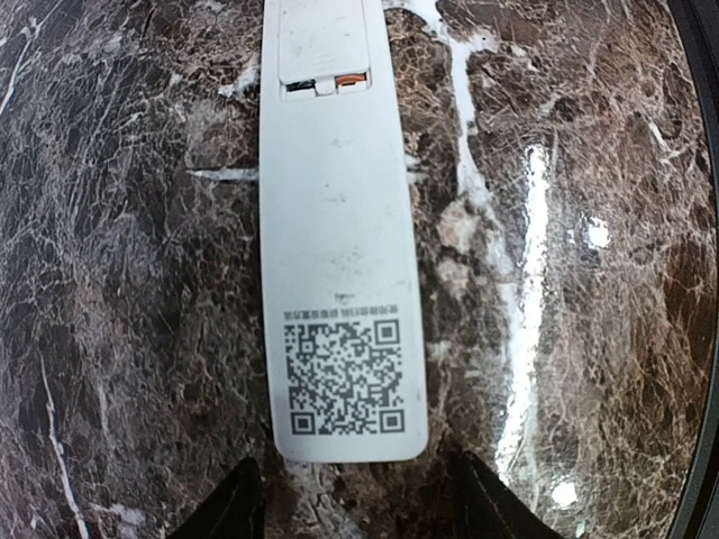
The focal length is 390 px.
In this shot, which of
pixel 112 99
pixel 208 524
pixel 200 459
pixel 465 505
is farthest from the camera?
pixel 112 99

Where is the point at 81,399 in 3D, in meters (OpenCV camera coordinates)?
(-0.098, 0.047, 0.112)

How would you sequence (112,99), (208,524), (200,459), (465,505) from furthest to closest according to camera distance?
(112,99), (200,459), (465,505), (208,524)

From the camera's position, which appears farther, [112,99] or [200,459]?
[112,99]

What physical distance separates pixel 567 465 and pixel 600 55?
0.448 ft

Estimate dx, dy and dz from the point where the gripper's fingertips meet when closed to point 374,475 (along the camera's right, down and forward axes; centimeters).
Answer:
(0.4, 0.3, 0.5)

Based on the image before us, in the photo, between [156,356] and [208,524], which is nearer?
[208,524]

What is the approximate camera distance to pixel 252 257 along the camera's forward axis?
0.109 metres

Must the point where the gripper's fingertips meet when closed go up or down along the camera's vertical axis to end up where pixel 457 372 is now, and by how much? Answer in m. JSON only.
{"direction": "up", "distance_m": 0.027}

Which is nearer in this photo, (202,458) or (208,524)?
(208,524)

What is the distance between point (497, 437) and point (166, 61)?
17.2 cm

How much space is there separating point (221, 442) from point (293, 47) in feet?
0.417

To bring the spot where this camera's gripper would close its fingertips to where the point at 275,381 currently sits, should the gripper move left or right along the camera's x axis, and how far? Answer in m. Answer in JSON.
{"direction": "left", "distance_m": 0.023}

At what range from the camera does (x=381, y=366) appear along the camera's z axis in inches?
3.80

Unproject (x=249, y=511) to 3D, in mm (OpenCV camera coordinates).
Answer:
(-25, 59, 80)

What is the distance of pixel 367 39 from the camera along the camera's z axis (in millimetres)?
109

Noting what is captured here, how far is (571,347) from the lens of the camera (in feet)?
0.311

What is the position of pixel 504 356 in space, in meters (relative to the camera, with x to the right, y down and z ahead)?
(0.042, 0.023, 0.097)

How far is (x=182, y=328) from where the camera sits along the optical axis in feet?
0.359

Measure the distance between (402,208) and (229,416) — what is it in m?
0.077

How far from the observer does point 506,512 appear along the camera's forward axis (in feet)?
0.203

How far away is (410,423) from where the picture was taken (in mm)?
94

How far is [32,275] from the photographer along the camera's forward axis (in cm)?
12.1

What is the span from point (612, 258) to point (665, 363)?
0.127ft

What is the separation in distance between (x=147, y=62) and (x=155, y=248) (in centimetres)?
7.9

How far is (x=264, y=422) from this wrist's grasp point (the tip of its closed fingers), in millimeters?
31

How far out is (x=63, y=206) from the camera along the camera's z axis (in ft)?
0.399
